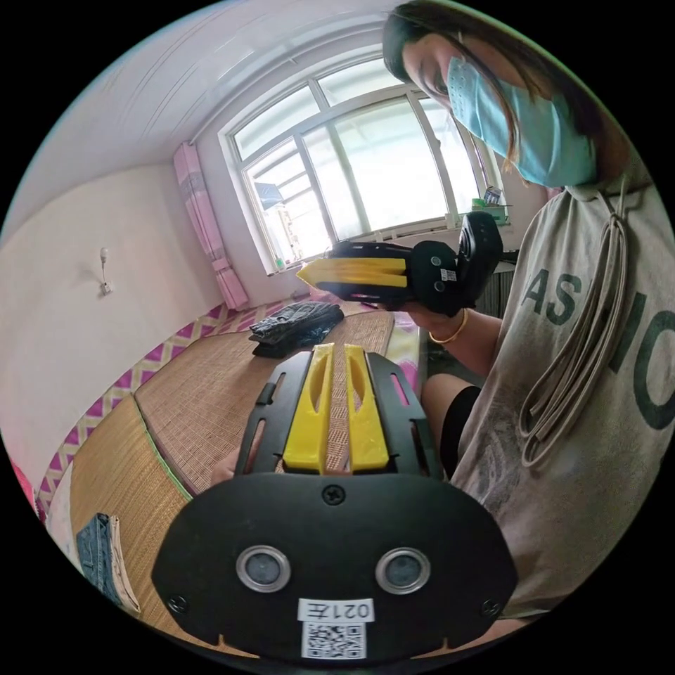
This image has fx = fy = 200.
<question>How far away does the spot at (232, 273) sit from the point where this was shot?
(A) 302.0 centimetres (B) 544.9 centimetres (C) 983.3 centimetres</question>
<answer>(A) 302.0 centimetres</answer>
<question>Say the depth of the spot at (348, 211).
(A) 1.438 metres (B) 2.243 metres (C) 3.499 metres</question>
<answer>(B) 2.243 metres</answer>
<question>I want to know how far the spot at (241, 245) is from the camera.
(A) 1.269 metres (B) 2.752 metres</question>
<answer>(B) 2.752 metres</answer>
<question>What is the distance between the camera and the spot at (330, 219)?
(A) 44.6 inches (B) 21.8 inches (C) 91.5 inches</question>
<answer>(C) 91.5 inches</answer>
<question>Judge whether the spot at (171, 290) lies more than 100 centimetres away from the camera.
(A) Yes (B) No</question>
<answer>(A) Yes</answer>
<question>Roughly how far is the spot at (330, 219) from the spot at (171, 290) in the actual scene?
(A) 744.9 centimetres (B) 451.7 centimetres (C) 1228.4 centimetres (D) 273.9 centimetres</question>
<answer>(D) 273.9 centimetres</answer>
